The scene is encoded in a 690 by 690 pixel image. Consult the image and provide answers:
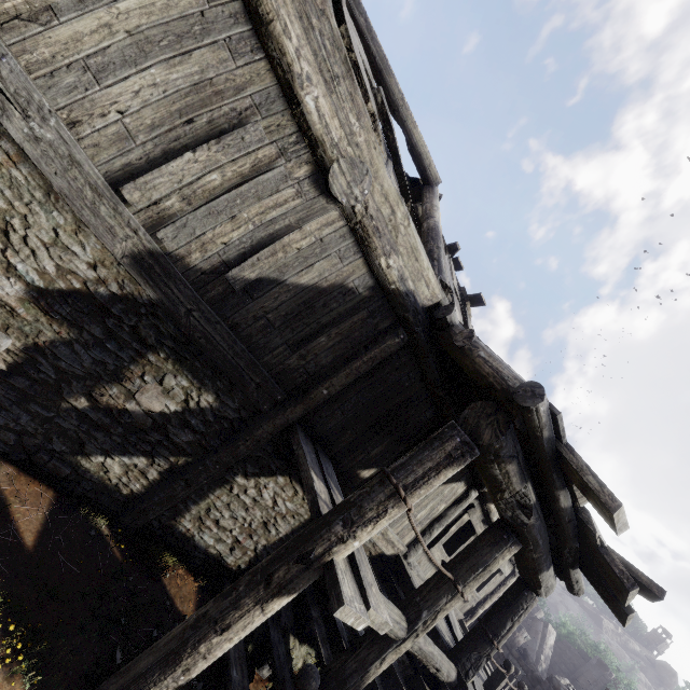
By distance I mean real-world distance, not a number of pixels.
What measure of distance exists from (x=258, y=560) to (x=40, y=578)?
326 cm

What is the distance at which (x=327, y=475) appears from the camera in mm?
4773

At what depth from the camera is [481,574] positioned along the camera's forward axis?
4.57 metres

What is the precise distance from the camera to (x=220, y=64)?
3.42 m

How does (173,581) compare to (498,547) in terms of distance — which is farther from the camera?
(173,581)

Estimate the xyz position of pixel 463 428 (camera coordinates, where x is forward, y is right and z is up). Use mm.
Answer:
(3820, 1307, -925)

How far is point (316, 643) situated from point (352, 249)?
229 inches

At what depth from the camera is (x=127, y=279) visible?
3.70 meters

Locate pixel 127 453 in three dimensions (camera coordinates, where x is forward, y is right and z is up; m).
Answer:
(4.44, -2.80, -1.39)

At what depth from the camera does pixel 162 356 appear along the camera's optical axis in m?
4.17

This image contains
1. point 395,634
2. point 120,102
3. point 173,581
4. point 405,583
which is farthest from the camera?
point 405,583

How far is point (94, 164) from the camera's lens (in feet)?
10.8

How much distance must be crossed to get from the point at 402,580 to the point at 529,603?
2510 mm

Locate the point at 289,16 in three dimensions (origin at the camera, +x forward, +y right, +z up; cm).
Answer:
(343, -55, 326)

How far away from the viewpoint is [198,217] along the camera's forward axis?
12.3ft

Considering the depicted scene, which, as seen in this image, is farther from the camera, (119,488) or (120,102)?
(119,488)

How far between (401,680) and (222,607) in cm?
390

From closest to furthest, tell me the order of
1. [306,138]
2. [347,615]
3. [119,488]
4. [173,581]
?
1. [347,615]
2. [306,138]
3. [119,488]
4. [173,581]

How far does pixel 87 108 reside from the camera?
3.15 metres

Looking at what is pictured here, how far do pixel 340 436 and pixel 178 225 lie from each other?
382cm

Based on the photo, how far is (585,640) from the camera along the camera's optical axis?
2764 centimetres

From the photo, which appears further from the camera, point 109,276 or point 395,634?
point 395,634

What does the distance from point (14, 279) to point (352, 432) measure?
4.62m
